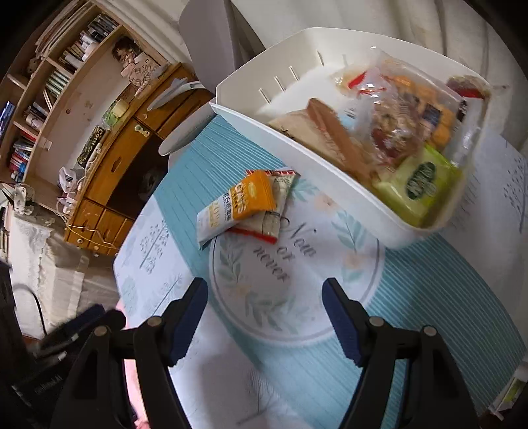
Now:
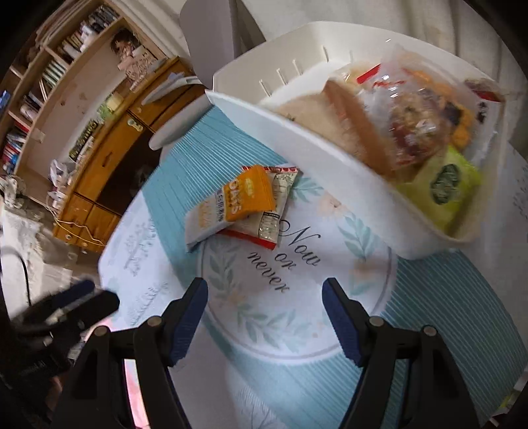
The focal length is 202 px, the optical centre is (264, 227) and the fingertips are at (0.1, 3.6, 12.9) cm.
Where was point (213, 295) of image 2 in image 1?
[223, 286]
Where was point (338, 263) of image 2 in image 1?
[332, 254]
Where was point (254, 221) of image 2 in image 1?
[258, 220]
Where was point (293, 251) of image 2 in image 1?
[293, 245]
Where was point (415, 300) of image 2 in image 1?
[402, 286]
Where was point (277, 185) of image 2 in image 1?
[277, 187]
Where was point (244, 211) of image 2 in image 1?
[249, 211]
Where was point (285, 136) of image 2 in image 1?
[280, 145]
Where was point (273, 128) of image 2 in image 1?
[270, 138]
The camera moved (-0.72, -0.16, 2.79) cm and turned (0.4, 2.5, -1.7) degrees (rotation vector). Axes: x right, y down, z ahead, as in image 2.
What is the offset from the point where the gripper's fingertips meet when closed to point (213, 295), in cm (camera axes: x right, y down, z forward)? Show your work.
Same point in image 1: (223, 286)
Lens distortion: small
Corrected for the turn = (223, 286) rotated by (-0.4, -2.5, 1.7) degrees = (212, 287)
Shift in y = 287 - 295 = -8 px, too small to triangulate
Estimated depth ≈ 20.9 cm
Right of the camera ≈ -5.7 cm
Down from the camera ≈ 7.5 cm
Offset = (right, down, depth) - fingertips = (-5.7, 7.5, 20.9) - (0.1, 3.6, 12.9) = (-5.8, 3.9, 8.0) cm
Between the fingers? no
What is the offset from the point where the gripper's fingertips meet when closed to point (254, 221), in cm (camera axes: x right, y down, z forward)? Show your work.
Same point in image 1: (258, 220)
Lens distortion: small
Corrected for the turn = (258, 220) rotated by (-0.4, -2.5, 1.7) degrees = (249, 221)
Shift in x = 249 - 254 = -5 px, too small to triangulate
Estimated depth ≈ 20.5 cm
Right of the camera = (x - centre x) · depth / focal length = (254 - 264) · 20.5 / 202 = -1.0 cm
Down from the camera = (y - centre y) · depth / focal length = (221 - 227) · 20.5 / 202 = -0.6 cm
Offset = (right, down, depth) - fingertips = (-1.0, -0.6, 20.5) - (0.1, 3.6, 12.9) = (-1.1, -4.2, 7.6) cm
Between the fingers? no
